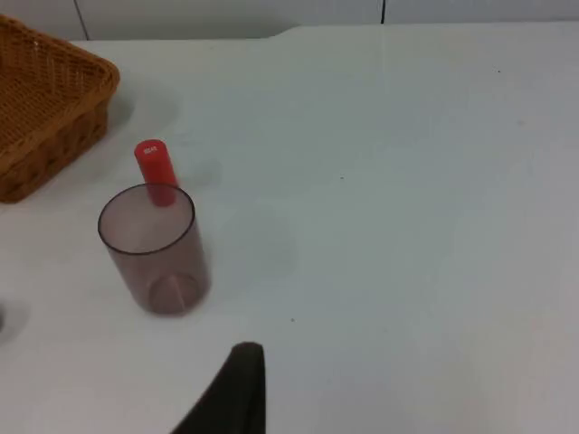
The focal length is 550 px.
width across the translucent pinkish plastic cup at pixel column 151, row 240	62 mm.
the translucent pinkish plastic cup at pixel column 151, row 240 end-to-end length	107 mm.
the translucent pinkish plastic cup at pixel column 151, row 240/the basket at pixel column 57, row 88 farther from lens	The basket.
